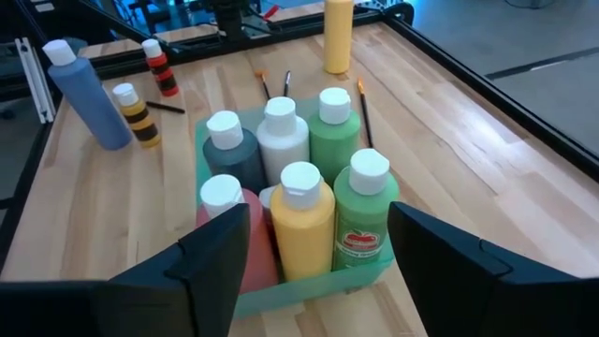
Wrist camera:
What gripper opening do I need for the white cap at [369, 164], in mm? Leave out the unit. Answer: 26
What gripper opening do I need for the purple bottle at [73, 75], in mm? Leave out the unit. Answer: 48
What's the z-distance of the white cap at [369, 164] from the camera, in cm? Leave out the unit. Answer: 21
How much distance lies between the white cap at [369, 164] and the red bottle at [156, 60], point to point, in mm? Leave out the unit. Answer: 464
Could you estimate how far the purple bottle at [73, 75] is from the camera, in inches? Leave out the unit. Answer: 15
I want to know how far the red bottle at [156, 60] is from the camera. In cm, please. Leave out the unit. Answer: 52
